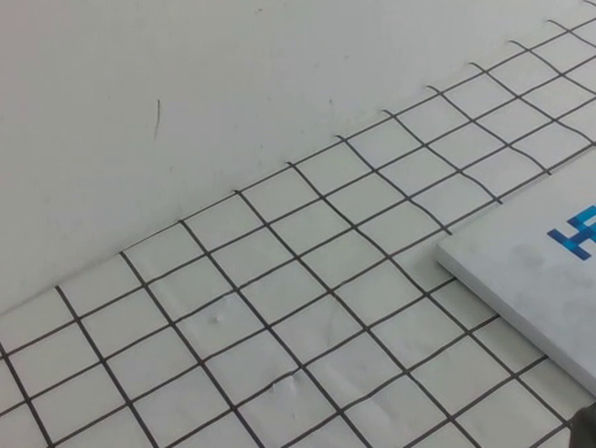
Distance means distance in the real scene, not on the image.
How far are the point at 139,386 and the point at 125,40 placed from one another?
210mm

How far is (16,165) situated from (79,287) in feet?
0.347

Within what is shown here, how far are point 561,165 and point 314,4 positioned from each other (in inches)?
8.77

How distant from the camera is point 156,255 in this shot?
58.1 cm

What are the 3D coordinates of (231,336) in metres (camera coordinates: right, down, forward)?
(-0.044, 0.073, 0.524)

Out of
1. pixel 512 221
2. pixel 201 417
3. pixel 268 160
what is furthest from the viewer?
pixel 268 160

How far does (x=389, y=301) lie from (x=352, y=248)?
5.5cm

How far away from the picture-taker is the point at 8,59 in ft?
1.491

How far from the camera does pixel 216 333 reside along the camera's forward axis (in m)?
0.527

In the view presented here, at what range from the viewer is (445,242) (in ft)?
1.815

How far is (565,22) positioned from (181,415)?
51.6 centimetres

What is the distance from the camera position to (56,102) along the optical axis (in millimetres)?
489

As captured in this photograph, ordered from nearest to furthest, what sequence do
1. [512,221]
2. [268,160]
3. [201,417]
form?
[201,417] → [512,221] → [268,160]

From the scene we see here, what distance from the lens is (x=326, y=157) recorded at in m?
0.647

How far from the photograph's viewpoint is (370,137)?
66.1cm

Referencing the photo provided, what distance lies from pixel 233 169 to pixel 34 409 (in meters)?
0.224

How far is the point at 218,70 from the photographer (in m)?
0.552

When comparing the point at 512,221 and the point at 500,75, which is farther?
the point at 500,75

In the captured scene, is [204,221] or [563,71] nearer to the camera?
[204,221]

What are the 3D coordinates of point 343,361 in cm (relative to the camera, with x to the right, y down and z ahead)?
(2.9, 8.6, 50.2)

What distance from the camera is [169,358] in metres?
0.515

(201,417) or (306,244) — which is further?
(306,244)

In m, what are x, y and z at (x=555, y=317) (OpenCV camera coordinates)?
(0.159, 0.058, 0.496)
